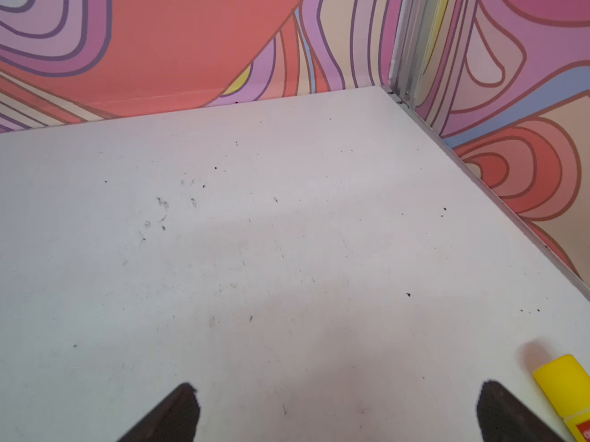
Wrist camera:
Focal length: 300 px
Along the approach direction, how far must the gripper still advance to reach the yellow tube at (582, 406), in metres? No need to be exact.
0.04
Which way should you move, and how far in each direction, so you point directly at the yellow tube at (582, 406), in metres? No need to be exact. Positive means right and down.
(0.14, 0.07)
